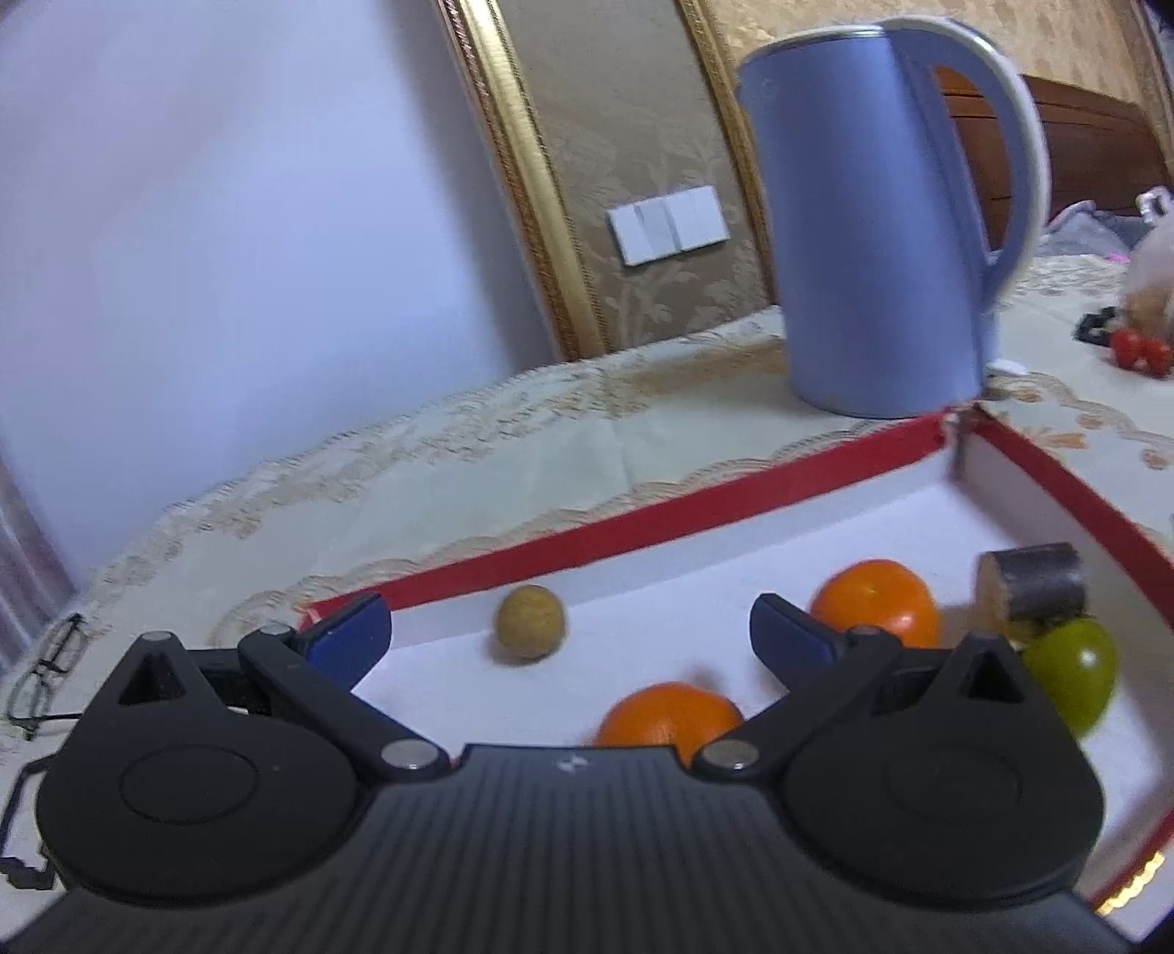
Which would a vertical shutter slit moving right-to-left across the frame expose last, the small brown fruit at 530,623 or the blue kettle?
The small brown fruit
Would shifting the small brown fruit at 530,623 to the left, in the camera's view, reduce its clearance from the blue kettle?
No
